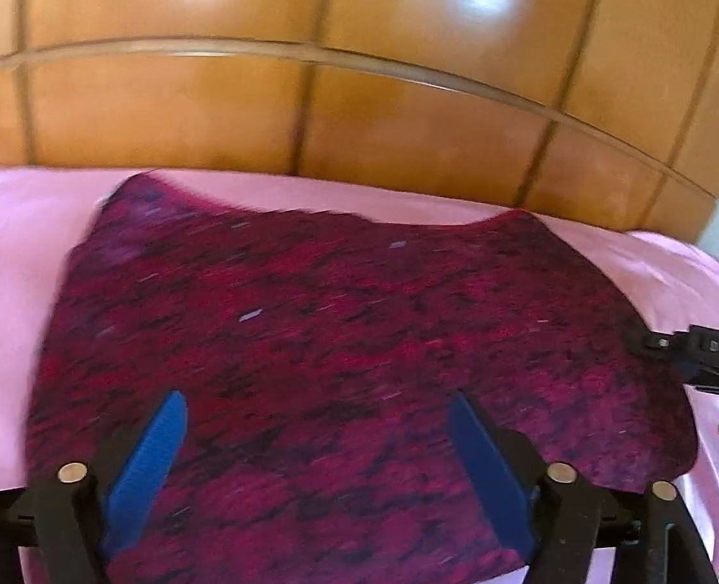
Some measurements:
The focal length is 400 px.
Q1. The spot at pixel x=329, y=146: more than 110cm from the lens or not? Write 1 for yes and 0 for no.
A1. 0

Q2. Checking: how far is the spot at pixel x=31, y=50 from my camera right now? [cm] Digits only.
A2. 30.0

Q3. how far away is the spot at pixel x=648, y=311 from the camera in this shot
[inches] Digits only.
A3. 16.8

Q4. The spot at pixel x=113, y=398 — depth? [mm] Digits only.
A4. 134

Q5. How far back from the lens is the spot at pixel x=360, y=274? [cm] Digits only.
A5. 21.3

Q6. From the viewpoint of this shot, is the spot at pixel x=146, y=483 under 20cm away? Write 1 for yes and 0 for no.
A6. 1

